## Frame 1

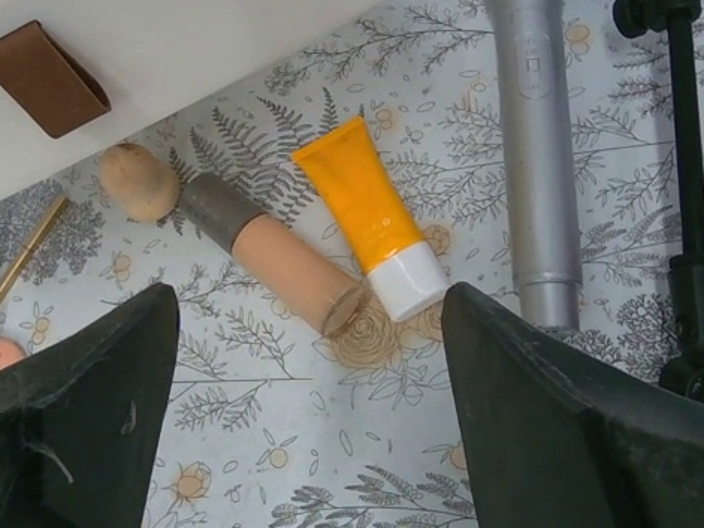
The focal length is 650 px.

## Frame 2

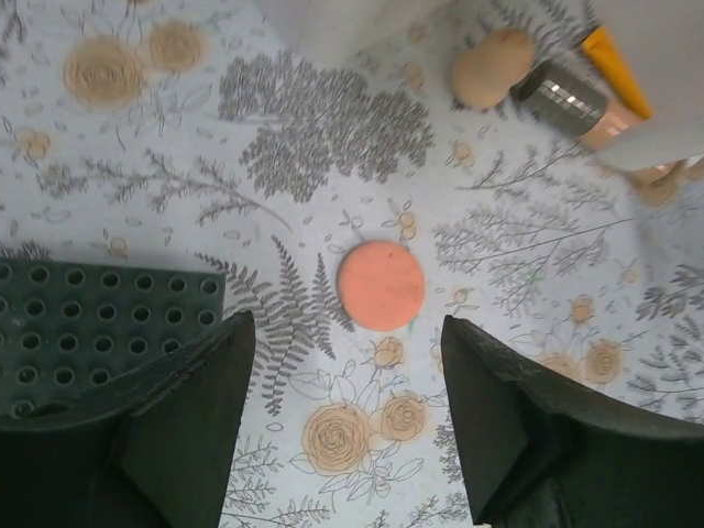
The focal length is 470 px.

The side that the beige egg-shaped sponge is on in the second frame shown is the right.
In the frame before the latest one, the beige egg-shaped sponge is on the left.
